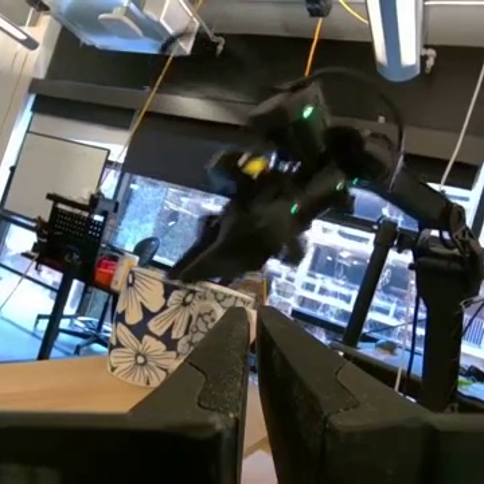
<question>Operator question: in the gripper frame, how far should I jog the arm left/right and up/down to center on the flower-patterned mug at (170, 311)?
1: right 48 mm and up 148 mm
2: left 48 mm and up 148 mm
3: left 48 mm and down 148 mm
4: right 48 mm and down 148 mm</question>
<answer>3</answer>
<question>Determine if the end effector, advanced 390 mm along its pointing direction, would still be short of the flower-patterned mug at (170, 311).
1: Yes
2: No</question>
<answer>2</answer>
